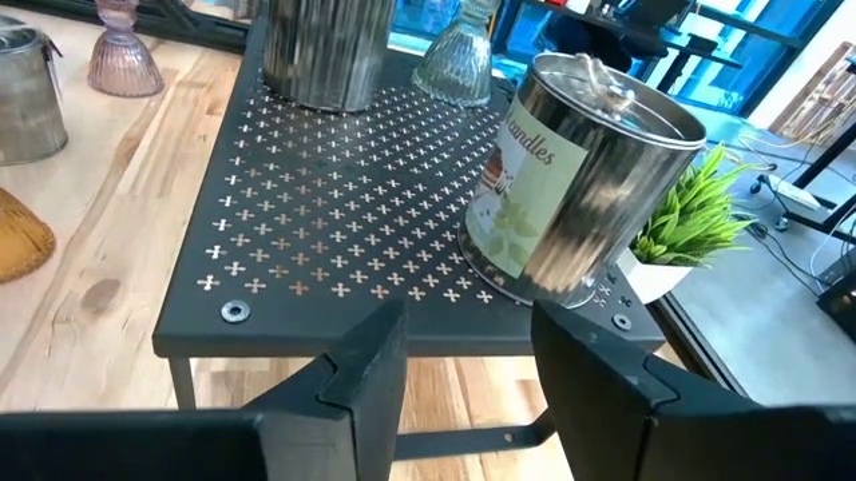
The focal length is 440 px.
In 3D, how far are the fingertips from the silver tin located at (595,148), in centimeters? No need to be exact.
Answer:
about 8 cm
